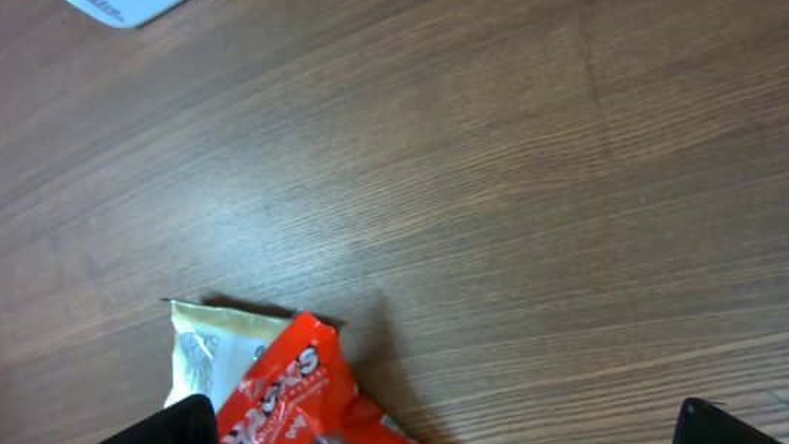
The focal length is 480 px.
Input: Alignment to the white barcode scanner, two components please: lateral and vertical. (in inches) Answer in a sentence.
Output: You'd go 10.0 inches left and 3.5 inches up.
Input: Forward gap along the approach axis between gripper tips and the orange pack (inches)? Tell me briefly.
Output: About 6.1 inches along the axis.
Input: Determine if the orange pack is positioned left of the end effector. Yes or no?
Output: yes
